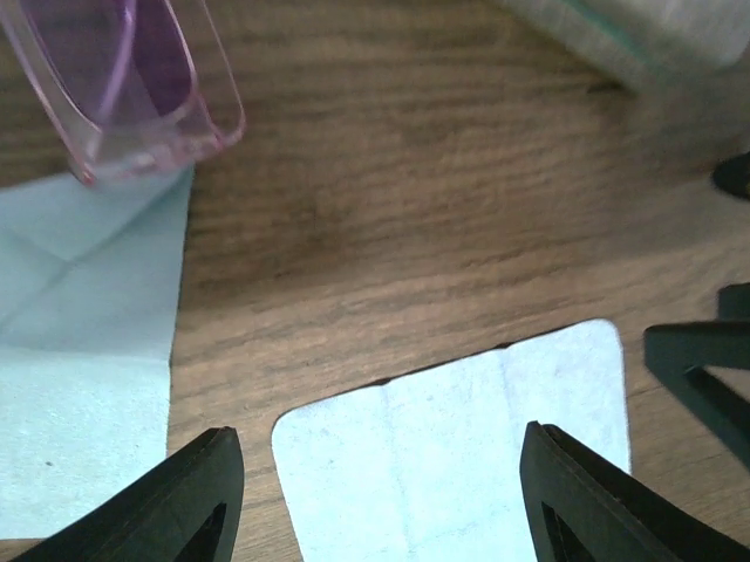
Which way and how far, horizontally and vertically, to line the fingers up with the light blue cloth near (x=91, y=256) (millimetres)? A rough figure will do. Digits only. Positive means left and down. (85, -23)
Forward distance along the approach axis, fingertips to the light blue cloth near (x=91, y=256) (millimetres)? A rough figure will do. Digits only. 52
